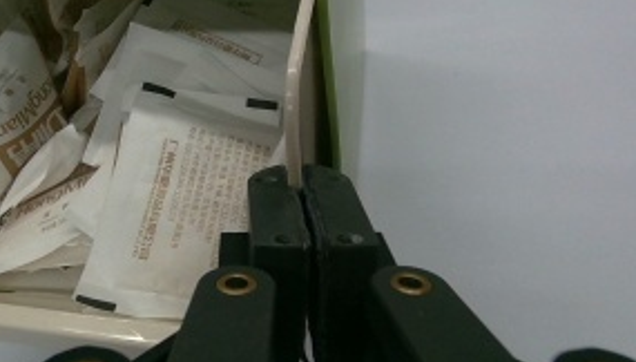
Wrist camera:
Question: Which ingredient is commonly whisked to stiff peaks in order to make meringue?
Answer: Egg whites

Question: What's the distance from my viewpoint to the spot at pixel (521, 155)?
Answer: 22.0 centimeters

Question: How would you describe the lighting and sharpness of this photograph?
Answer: The lighting is rather dim and the image is slightly soft.

Question: Compute the depth of the spot at pixel (369, 211) in camera coordinates.
Answer: 21.0 centimeters

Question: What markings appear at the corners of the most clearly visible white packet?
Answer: Small black rectangular marks

Question: Can you tell how far the sachets at (175, 199) is from the camera?
Answer: 13.5 centimeters

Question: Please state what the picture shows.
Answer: A black robotic gripper is closed on the thin edge of an open box containing white printed packets, beside a plain pale surface.

Question: Let me know the depth of the spot at pixel (324, 23).
Answer: 8.9 centimeters

